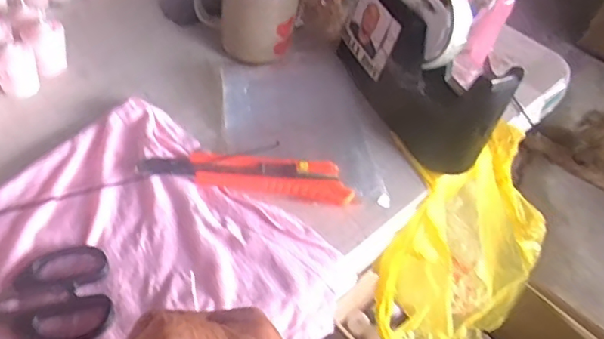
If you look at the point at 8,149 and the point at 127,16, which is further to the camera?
the point at 127,16

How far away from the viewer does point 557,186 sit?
149.3 cm

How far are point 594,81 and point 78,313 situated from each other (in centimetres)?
193.6

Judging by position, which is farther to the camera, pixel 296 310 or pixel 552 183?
pixel 552 183

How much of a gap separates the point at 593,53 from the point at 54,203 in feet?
6.405

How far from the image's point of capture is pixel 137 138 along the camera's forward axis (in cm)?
43.4

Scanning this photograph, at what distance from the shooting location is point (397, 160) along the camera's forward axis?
48.7 cm

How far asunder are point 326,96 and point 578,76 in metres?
1.675

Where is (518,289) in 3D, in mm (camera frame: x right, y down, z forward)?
(195, 109, 530)

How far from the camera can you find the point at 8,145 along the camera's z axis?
424mm

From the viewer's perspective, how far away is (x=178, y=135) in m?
0.459

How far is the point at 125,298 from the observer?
358 millimetres

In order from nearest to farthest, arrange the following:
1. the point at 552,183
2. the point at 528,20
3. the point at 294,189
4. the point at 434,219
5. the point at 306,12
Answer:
1. the point at 294,189
2. the point at 434,219
3. the point at 306,12
4. the point at 552,183
5. the point at 528,20

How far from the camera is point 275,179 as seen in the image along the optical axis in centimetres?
43.3

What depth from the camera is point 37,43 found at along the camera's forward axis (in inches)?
17.88

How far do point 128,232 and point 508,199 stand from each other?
31.1cm

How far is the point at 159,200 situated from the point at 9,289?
0.122 m

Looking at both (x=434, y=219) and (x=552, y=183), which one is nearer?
(x=434, y=219)

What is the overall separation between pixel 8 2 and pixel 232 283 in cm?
38.0

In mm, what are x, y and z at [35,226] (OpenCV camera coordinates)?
(-197, 42, 375)

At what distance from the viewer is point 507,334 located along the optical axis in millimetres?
909

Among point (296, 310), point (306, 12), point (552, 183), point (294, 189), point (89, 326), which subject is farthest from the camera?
point (552, 183)

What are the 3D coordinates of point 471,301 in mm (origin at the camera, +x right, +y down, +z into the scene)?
(170, 135, 586)
